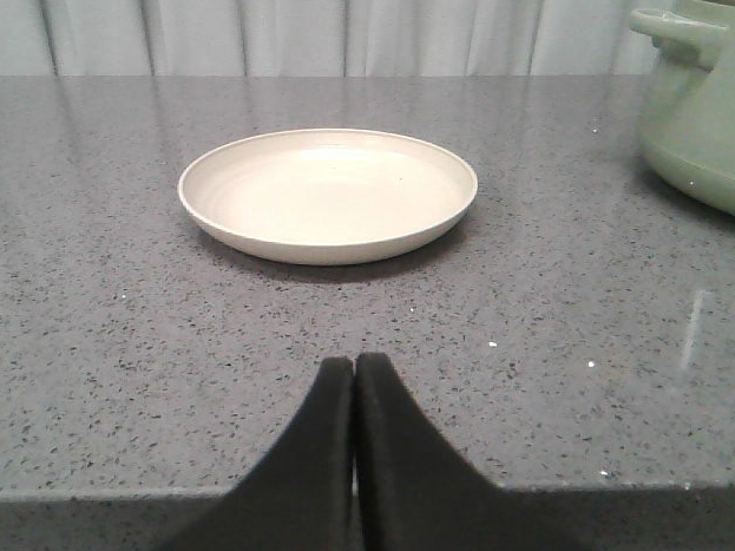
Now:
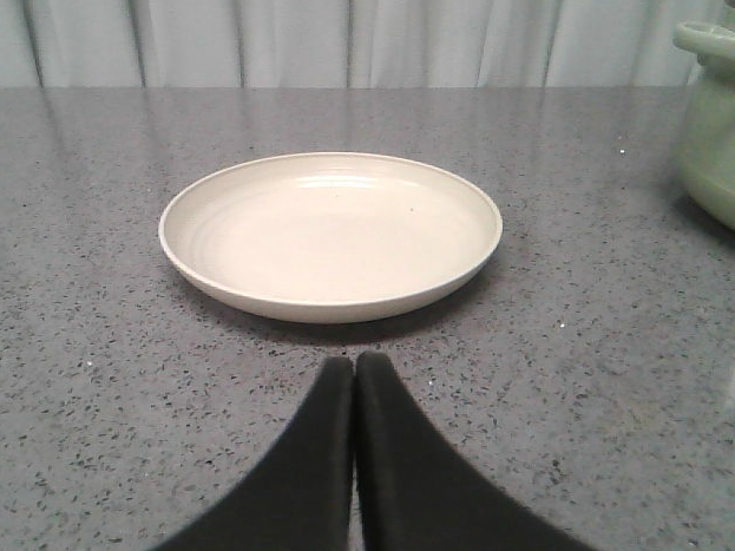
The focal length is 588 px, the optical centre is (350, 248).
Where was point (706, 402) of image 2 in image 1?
[642, 323]
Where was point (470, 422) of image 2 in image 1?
[443, 337]
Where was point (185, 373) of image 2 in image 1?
[205, 303]
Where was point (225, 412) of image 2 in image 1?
[240, 330]
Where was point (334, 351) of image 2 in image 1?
[331, 287]
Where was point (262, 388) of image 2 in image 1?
[270, 314]
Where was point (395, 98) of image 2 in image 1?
[389, 86]
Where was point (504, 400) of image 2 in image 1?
[473, 322]
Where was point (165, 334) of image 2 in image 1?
[187, 275]
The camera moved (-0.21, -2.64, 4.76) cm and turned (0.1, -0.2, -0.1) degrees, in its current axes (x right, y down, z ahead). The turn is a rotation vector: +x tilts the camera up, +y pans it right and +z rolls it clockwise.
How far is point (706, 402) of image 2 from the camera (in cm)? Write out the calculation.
Match in image 1: (642, 323)
Lens distortion: small
Without the rotation = (642, 323) rotated by (-0.1, 0.2, 0.1) degrees = (644, 325)
Parallax in y = 325 - 402 = -77 px
Pixels from centre = 325 - 248 = 77 px
Depth = (focal length · move down - pixels from centre · move ahead) / parallax = (588 · (-2.64) - 77 · 4.76) / (-77) = (-1552.32 - 366.52) / (-77) = -1918.84 / (-77) = 24.9 cm
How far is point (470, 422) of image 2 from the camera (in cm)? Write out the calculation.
Match in image 1: (443, 337)
Lens distortion: small
Without the rotation = (443, 337) rotated by (-0.1, 0.2, 0.1) degrees = (445, 338)
Parallax in y = 338 - 422 = -84 px
Pixels from centre = 338 - 248 = 90 px
Depth = (focal length · move down - pixels from centre · move ahead) / parallax = (588 · (-2.64) - 90 · 4.76) / (-84) = (-1552.32 - 428.4) / (-84) = -1980.72 / (-84) = 23.6 cm
